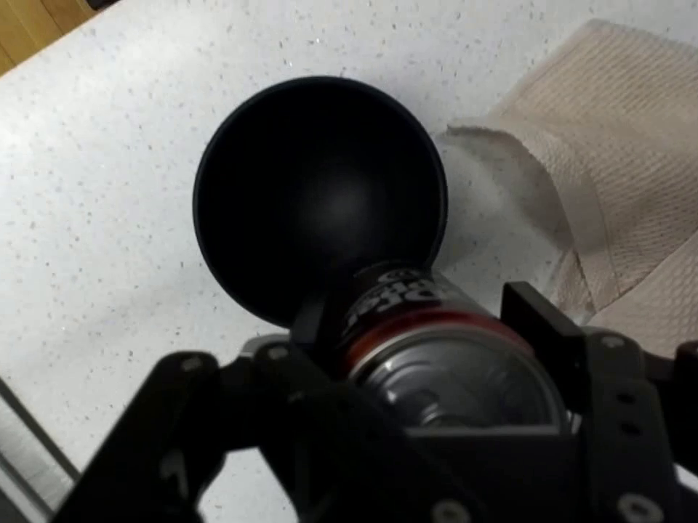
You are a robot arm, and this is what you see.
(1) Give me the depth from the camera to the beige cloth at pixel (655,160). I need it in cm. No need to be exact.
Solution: 29 centimetres
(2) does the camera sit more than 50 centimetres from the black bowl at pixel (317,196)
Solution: no
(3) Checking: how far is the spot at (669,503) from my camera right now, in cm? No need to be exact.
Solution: 7 centimetres
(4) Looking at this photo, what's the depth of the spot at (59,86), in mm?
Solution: 275 millimetres
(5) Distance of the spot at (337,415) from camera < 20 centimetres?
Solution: yes
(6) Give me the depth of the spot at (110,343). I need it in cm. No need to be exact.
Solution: 31 centimetres
